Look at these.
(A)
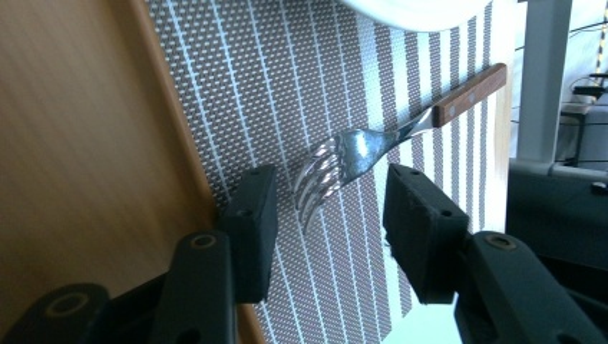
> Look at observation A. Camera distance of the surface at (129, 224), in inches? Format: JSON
{"answer_in": 3.2}
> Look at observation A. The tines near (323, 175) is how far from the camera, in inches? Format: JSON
{"answer_in": 5.1}
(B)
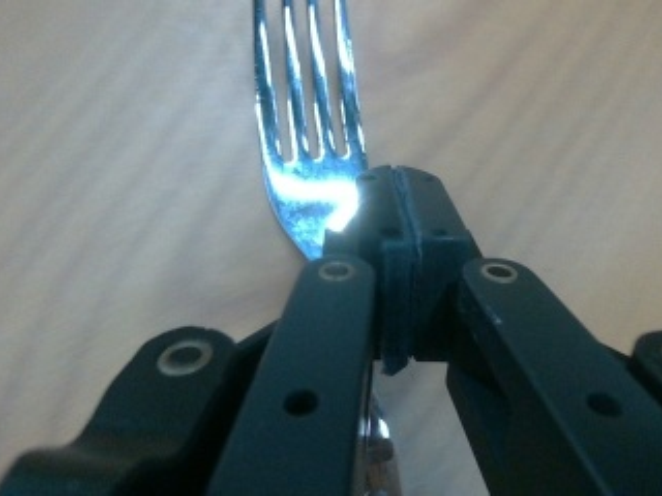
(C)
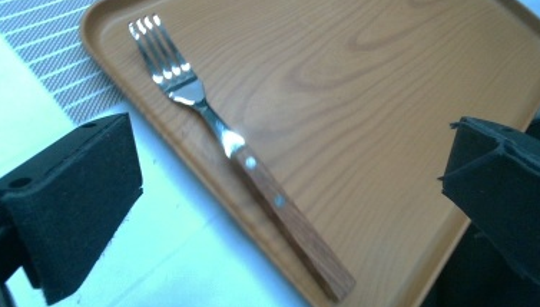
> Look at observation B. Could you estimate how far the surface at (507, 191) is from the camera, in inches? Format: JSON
{"answer_in": 4.5}
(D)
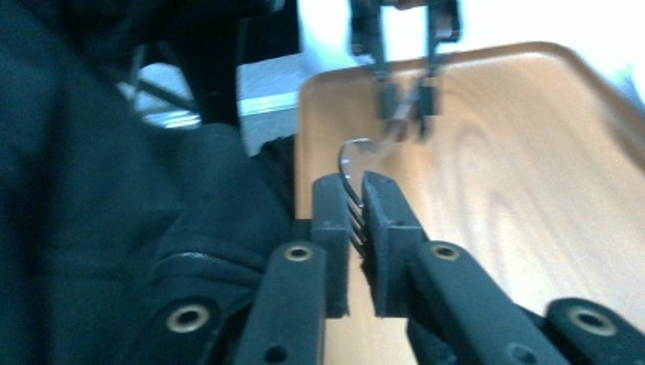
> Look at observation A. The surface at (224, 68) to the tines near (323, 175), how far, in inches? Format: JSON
{"answer_in": 2.3}
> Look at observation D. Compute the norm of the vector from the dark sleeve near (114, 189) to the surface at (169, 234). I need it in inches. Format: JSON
{"answer_in": 1.9}
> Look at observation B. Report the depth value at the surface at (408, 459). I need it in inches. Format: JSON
{"answer_in": 4.2}
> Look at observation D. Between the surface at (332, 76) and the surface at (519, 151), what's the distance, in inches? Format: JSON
{"answer_in": 7.4}
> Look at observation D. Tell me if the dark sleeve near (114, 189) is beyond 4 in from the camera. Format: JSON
{"answer": true}
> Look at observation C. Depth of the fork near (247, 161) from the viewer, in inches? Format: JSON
{"answer_in": 7.3}
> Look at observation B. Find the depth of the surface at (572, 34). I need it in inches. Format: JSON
{"answer_in": 4.6}
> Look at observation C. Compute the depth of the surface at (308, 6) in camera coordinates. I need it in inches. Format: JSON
{"answer_in": 10.2}
